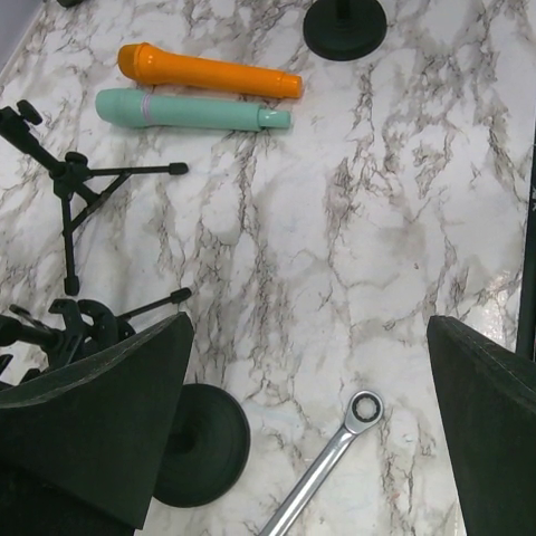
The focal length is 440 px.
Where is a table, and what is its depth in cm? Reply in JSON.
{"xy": [307, 437], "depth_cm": 41.0}
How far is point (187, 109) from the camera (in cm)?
51.7
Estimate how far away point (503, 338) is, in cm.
42.6
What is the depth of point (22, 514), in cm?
6.9
